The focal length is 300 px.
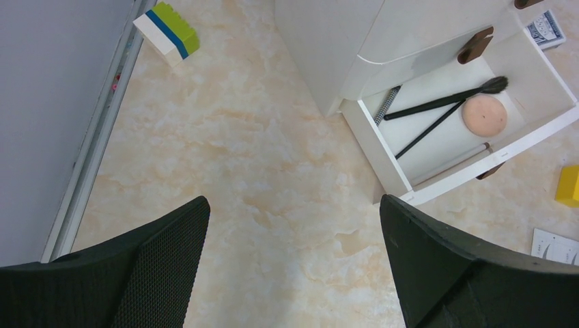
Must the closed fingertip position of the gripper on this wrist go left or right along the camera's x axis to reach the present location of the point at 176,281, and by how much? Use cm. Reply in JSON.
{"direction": "left", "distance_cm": 4.3}

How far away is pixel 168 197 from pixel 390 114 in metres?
0.300

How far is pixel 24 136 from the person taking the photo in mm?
321

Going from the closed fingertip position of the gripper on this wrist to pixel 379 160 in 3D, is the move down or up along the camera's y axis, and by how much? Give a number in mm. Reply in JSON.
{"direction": "up", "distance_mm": 24}

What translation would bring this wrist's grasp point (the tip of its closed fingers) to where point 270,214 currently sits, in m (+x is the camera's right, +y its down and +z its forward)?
(-0.030, 0.043, 0.216)

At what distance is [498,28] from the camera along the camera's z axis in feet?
0.962

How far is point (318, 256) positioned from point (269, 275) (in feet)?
0.207

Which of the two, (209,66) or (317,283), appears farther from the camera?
(209,66)

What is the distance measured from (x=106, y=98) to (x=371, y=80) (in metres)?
0.375

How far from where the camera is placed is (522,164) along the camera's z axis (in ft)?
1.322

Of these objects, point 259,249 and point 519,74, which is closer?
point 259,249

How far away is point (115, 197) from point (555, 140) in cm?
59.6

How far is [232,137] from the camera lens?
38.2 cm

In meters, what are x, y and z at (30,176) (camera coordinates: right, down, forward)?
(-0.307, 0.015, 0.339)

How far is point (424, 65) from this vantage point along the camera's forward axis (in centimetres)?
30.1

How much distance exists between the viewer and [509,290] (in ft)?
0.195

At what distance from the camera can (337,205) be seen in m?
0.373

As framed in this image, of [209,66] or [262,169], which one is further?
[209,66]

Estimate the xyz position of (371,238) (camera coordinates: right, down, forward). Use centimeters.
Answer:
(9.6, 9.2, 36.8)

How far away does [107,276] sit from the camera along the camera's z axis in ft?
0.225

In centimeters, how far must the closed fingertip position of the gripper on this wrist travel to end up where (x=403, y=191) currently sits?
20.5

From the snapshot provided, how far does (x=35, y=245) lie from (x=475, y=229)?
56.3 centimetres

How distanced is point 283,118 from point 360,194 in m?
0.142

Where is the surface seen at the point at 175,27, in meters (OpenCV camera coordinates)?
(-0.152, -0.174, 0.375)

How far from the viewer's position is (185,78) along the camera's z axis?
395 mm
